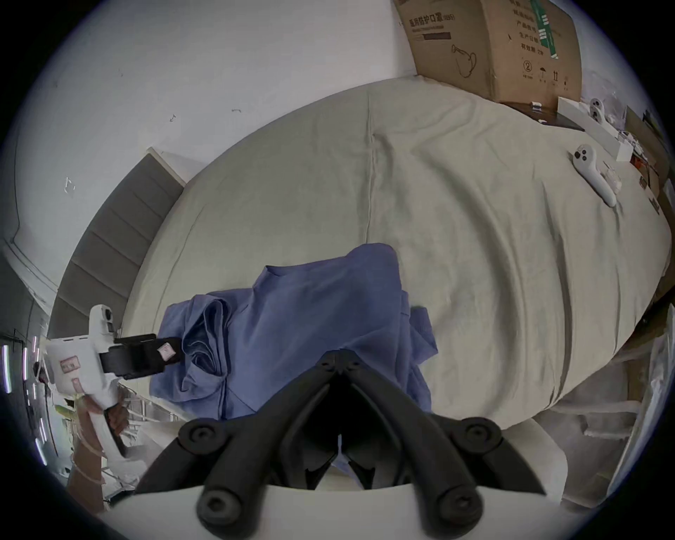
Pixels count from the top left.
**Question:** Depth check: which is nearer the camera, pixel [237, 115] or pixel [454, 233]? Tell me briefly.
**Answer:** Pixel [454, 233] is the nearer one.

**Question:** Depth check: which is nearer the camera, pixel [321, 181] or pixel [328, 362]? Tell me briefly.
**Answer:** Pixel [328, 362] is the nearer one.

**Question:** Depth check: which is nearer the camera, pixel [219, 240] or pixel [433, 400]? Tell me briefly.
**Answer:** Pixel [433, 400] is the nearer one.

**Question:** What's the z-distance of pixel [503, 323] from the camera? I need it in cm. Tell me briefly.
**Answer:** Roughly 12.4 cm from the viewpoint.

